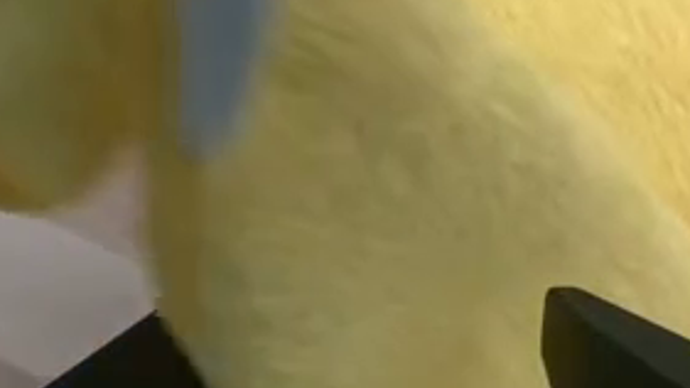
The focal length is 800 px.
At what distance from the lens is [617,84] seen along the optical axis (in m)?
0.205

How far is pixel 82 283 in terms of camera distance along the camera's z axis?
0.240m

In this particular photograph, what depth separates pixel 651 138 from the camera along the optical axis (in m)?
0.199

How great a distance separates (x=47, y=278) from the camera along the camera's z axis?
243 millimetres

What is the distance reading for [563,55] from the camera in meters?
0.209

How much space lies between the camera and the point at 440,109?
108 mm

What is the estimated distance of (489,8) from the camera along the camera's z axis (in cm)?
21.5

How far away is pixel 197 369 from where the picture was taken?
8.7 centimetres

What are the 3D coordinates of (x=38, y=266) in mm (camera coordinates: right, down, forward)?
(-95, 22, 244)

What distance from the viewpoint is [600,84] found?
8.10 inches
